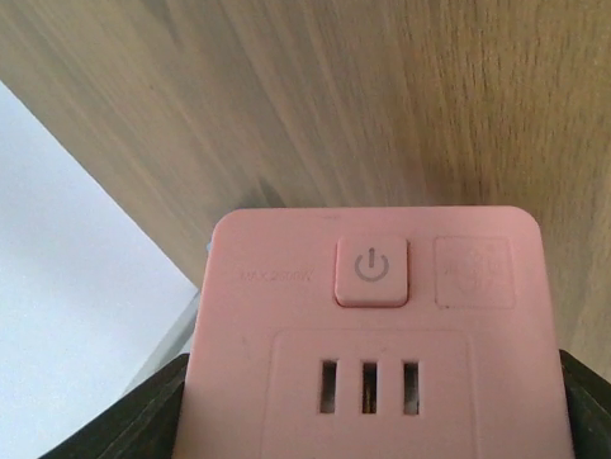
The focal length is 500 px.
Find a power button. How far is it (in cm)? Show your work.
Position in the image: (370, 263)
Endpoints: (336, 271), (406, 271)
Apparent size = 406 - 336 = 70 px
True size ≈ 1.1 cm
Depth = focal length * true size / apparent size = 500 * 1.1 / 70 = 7.9 cm
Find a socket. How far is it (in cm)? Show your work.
Position in the image: (382, 398)
Endpoints: (192, 353), (557, 353)
Apparent size = 557 - 192 = 365 px
True size ≈ 5.5 cm
Depth = focal length * true size / apparent size = 500 * 5.5 / 365 = 7.5 cm
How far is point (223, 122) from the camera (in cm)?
14.8
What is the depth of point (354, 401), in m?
0.07
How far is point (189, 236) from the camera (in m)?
0.25
